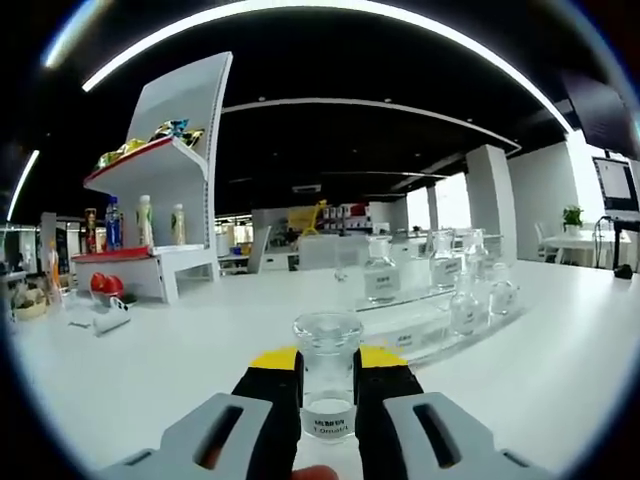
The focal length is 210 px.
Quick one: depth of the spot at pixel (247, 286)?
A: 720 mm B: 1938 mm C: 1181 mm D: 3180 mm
A

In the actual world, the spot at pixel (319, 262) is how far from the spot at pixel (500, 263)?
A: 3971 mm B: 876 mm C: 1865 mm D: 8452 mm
B

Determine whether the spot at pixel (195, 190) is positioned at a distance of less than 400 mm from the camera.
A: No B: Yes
A

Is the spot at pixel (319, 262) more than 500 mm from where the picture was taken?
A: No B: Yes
B

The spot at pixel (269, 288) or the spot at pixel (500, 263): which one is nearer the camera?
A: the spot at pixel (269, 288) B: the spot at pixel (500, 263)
B

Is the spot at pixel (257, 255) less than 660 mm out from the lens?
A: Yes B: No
B

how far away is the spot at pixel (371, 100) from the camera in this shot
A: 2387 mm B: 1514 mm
A

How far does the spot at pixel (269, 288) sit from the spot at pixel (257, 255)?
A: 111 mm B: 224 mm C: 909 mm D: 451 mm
C

